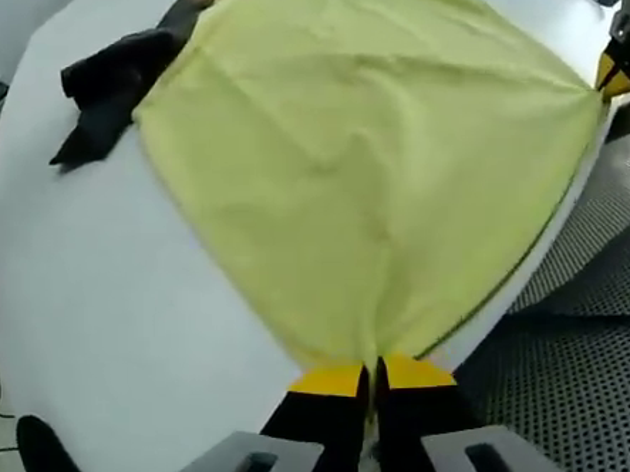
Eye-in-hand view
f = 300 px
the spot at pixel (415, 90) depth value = 176 mm
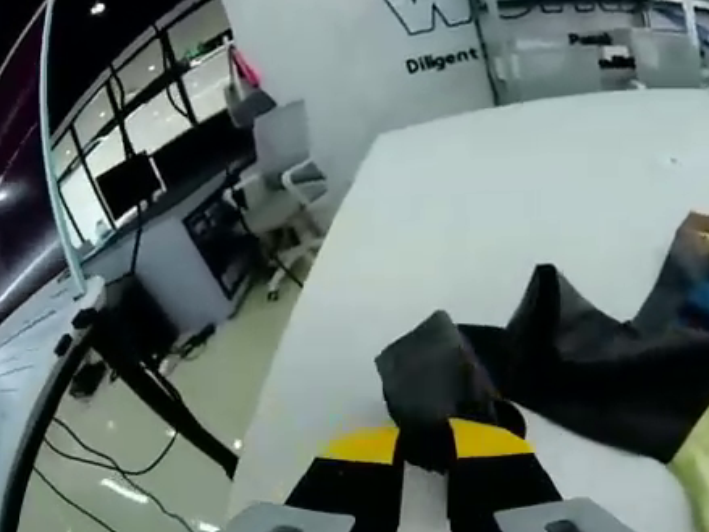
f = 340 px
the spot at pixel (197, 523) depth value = 891 mm
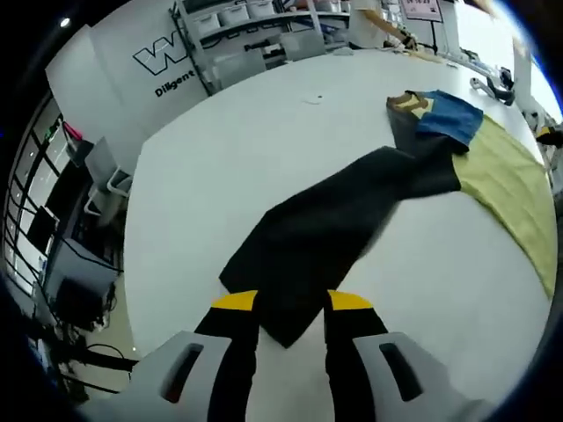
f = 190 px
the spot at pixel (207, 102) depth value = 626 mm
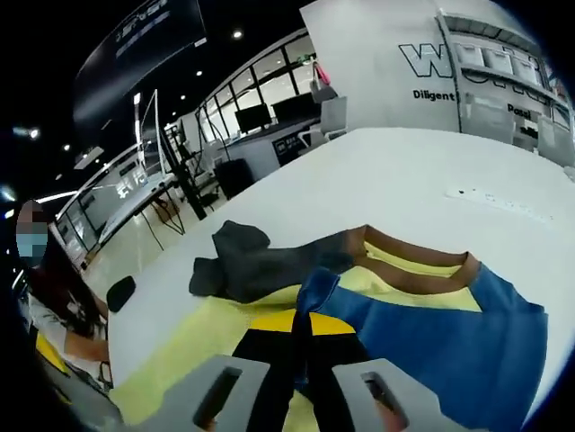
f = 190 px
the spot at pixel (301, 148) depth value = 2091 mm
